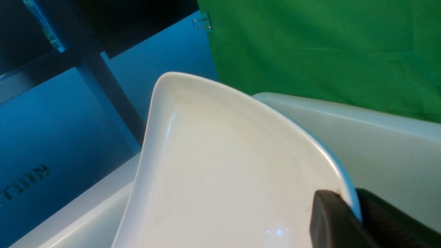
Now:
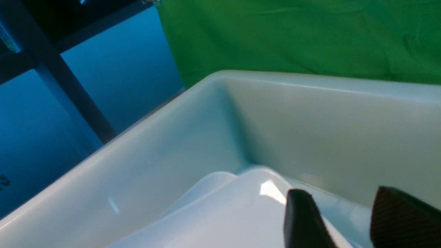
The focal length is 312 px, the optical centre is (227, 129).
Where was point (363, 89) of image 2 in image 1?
[398, 128]
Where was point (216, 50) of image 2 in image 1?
[260, 74]
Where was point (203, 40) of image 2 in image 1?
[249, 65]
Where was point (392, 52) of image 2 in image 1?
[426, 96]
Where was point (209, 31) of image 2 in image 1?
[255, 58]
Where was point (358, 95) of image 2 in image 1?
[394, 133]
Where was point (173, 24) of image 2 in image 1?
[221, 48]
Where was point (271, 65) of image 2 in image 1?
[311, 93]
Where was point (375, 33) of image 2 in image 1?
[412, 79]
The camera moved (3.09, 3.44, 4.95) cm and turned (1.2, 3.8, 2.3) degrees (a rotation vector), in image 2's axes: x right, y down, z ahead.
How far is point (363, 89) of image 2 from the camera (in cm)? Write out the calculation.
Same point in image 1: (398, 128)
Lens distortion: small
With the camera's turn undone = (398, 128) rotated by (-1.2, -3.8, -2.3) degrees = (372, 128)
Disparity in y = 128 - 89 = 39 px
Pixels from centre = 128 - 129 = -1 px
Depth = (focal length · move down - pixels from centre · move ahead) / disparity = (312 · 3.44 - (-1) · 4.95) / 39 = (1073.28 - (-4.95)) / 39 = 1078.23 / 39 = 27.6 cm
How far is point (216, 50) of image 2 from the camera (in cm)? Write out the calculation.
Same point in image 1: (260, 74)
Lens distortion: small
With the camera's turn undone = (260, 74) rotated by (-1.2, -3.8, -2.3) degrees = (237, 80)
Disparity in y = 80 - 50 = 30 px
Pixels from centre = 80 - 129 = -49 px
Depth = (focal length · move down - pixels from centre · move ahead) / disparity = (312 · 3.44 - (-49) · 4.95) / 30 = (1073.28 - (-242.55)) / 30 = 1315.83 / 30 = 43.9 cm
